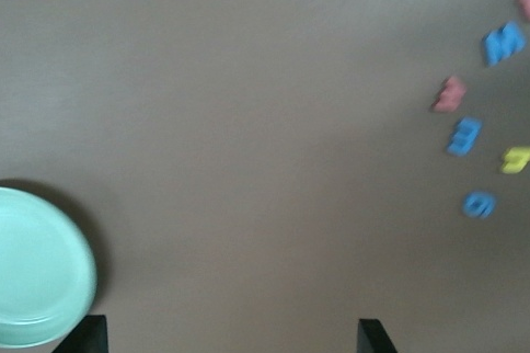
Getting the TCP in line with the blue letter near (505, 42) takes 0.273 m right and 0.183 m up.
Only counting the approach direction, the green plate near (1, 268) is forward of the fingertip plane by 0.321 m.
In this image, the green plate sits on the gripper's left.
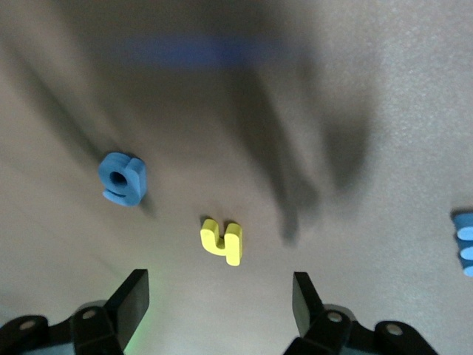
Getting the TCP in line with the small blue g-like letter takes 0.049 m left and 0.067 m up.
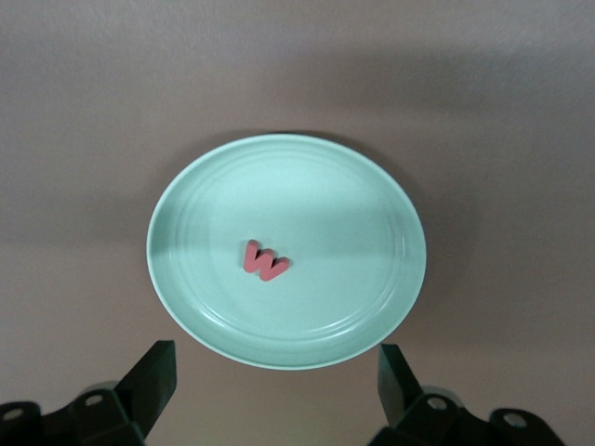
Getting the TCP in line with the green plate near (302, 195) takes 0.012 m right and 0.076 m up.
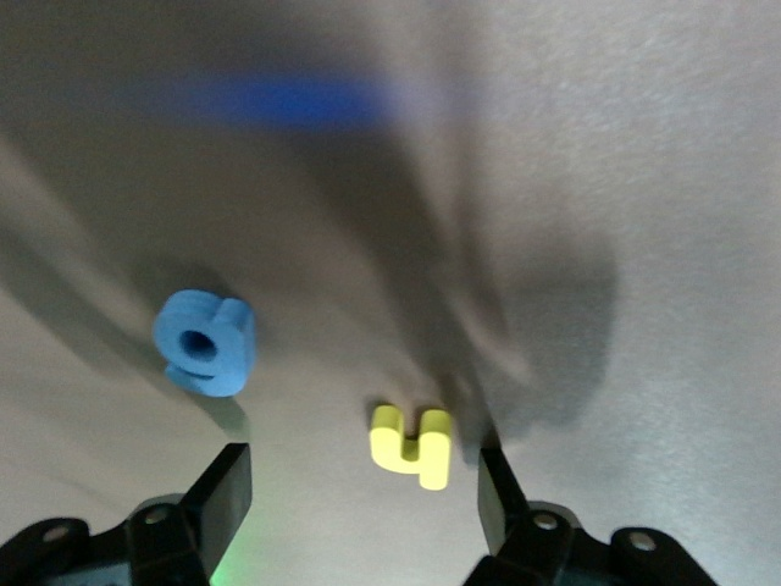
Getting the TCP in line with the small blue g-like letter takes 0.035 m left and 0.059 m up.
